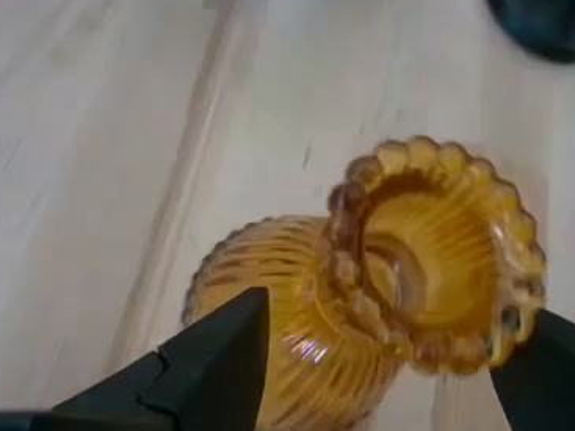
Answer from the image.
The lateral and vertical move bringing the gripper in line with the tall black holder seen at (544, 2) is 86 mm right and 71 mm up.
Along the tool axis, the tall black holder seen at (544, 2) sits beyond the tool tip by 154 mm.
